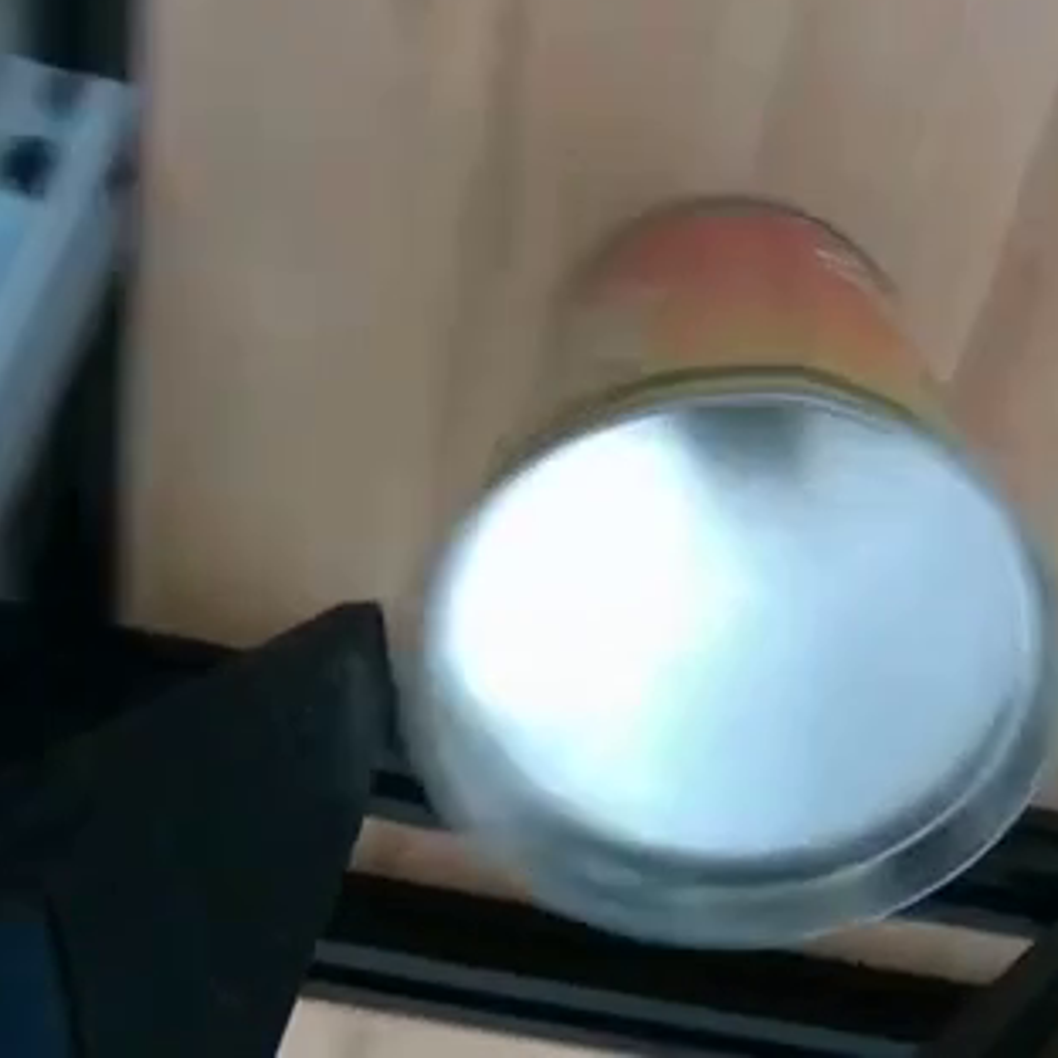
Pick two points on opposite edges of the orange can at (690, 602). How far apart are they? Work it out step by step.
Real size ≈ 6.1 cm
Edges: (412, 750), (969, 454)
Apparent size = √((969 − 412)² + (750 − 454)²) = 631 px
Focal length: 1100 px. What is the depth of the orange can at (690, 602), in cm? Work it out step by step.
Depth = focal length × real size / apparent size = 1100 × 6.1 / 631 = 10.6 cm
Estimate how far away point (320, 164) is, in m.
0.18
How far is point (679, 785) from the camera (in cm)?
11.1
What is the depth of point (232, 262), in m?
0.19
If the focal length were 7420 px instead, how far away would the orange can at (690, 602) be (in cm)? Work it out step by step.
Depth = focal length × real size / apparent size = 7420 × 6.1 / 631 = 71.7 cm
